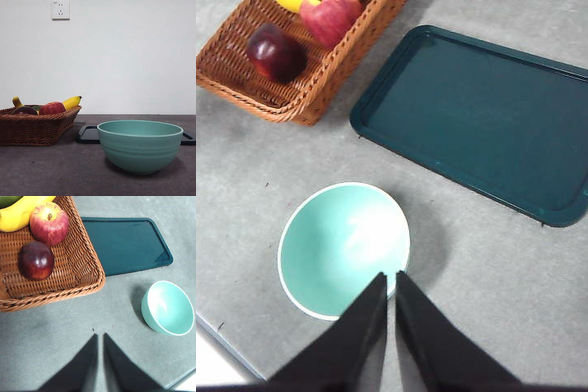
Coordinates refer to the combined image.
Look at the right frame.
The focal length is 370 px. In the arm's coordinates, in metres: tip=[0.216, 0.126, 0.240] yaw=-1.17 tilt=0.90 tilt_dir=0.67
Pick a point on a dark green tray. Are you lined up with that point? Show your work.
Dark green tray: at (505, 122)
Spot straight below the gripper: (469, 347)
Offset right in the image ≈ 0.056 m
Offset up in the image ≈ 0.212 m
Image right, in the arm's axes = (cos(yaw), sin(yaw)) = (cos(-1.17), sin(-1.17)) = (0.390, -0.921)
Image up, in the arm's axes = (-sin(yaw), cos(yaw)) = (0.921, 0.390)
Move = offset right × image right + offset up × image up = 0.056 × (0.390, -0.921) + 0.212 × (0.921, 0.390) = (0.217, 0.031) m
New position = tip + move = (0.216, 0.126) + (0.217, 0.031) = (0.433, 0.157) m
Distance to move = √(0.217² + 0.031²) = 0.219 m
Lined up (within 0.02 m)? 0.219 ≥ 0.02, so no
